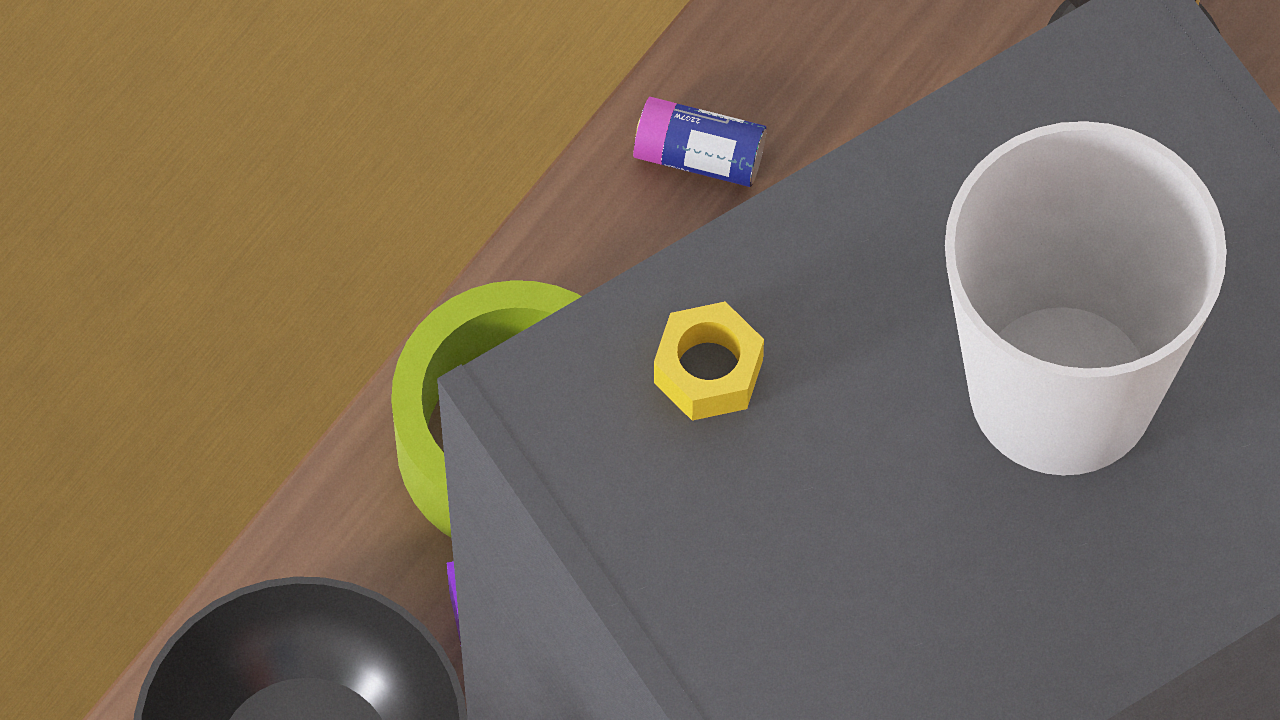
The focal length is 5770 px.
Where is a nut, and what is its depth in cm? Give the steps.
Location: (708, 330)
Edge pixels: (690, 417), (726, 304)
Size in pixels = √((726 - 690)² + (417 - 304)²) = 119 px
True size ≈ 3.9 cm
Depth = focal length × true size / size in pixels = 5770 × 3.9 / 119 = 189.1 cm
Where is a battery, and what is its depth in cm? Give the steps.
Location: (699, 141)
Edge pixels: (637, 126), (761, 157)
Size in pixels = √((761 - 637)² + (157 - 126)²) = 128 px
True size ≈ 5.3 cm
Depth = focal length × true size / size in pixels = 5770 × 5.3 / 128 = 238.9 cm
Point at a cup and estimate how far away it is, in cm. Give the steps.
Location: (1079, 289)
Edge pixels: (947, 226), (1185, 355)
Size in pixels = √((1185 - 947)² + (355 - 226)²) = 271 px
True size ≈ 8.4 cm
Depth = focal length × true size / size in pixels = 5770 × 8.4 / 271 = 178.8 cm
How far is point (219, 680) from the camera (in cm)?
227.8
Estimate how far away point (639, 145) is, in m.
2.36
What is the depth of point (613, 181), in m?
2.38
